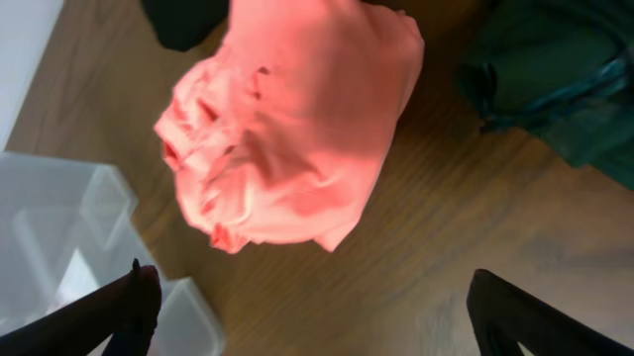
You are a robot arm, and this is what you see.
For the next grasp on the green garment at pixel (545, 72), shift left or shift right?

right

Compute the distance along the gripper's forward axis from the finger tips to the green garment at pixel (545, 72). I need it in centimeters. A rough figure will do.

approx. 6 centimeters

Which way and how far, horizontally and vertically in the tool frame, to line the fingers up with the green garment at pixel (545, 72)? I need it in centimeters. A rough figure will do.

9 centimeters right / 6 centimeters up

